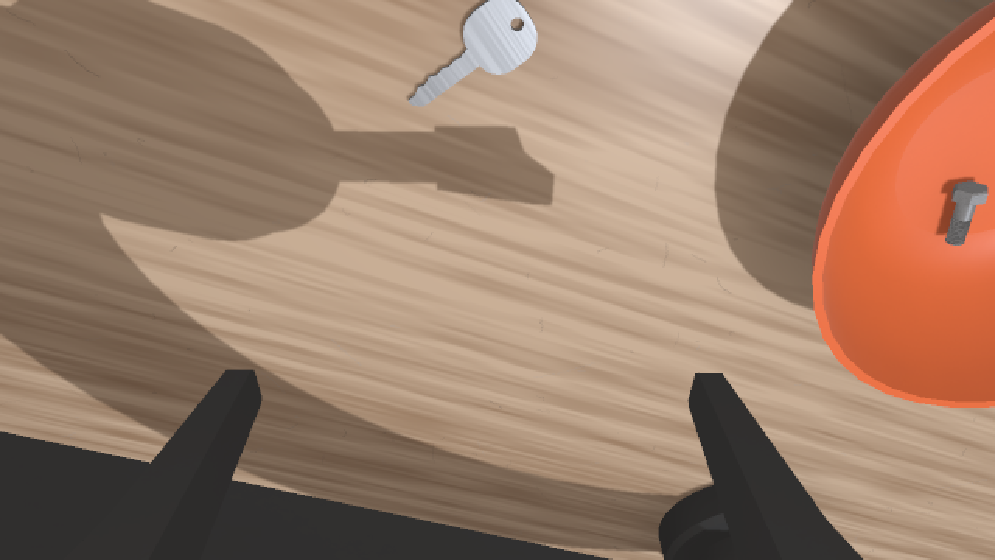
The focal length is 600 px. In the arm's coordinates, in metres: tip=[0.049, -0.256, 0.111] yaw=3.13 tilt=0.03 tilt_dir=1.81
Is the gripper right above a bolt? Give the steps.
Bolt: pixel (964, 209)
Where the gripper would land: (479, 210)
Gap right in the image ≈ 0.172 m
Gap up in the image ≈ 0.007 m
Image right, in the arm's axes = (cos(yaw), sin(yaw)) = (cos(3.13), sin(3.13)) = (-1.000, 0.012)
Image up, in the arm's axes = (-sin(yaw), cos(yaw)) = (-0.012, -1.000)
Move = gap right × image right + gap up × image up = 0.172 × (-1.000, 0.012) + 0.007 × (-0.012, -1.000) = (-0.172, -0.005) m
Goal = tip + move = (0.049, -0.256) + (-0.172, -0.005) = (-0.123, -0.261) m
Distance to move = √((-0.172)² + (-0.005)²) = 0.172 m
Lined up (within 0.02 m)? 0.172 ≥ 0.02, so no
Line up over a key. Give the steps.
Key: pixel (485, 47)
Where the gripper would land: (479, 210)
Gap right in the image ≈ 0.002 m
Gap up in the image ≈ 0.059 m
Image right, in the arm's axes = (cos(yaw), sin(yaw)) = (cos(3.13), sin(3.13)) = (-1.000, 0.012)
Image up, in the arm's axes = (-sin(yaw), cos(yaw)) = (-0.012, -1.000)
Move = gap right × image right + gap up × image up = 0.002 × (-1.000, 0.012) + 0.059 × (-0.012, -1.000) = (-0.003, -0.059) m
Goal = tip + move = (0.049, -0.256) + (-0.003, -0.059) = (0.046, -0.315) m
Distance to move = √((-0.003)² + (-0.059)²) = 0.059 m
Already lined up (within 0.02 m)? 0.059 ≥ 0.02, so no
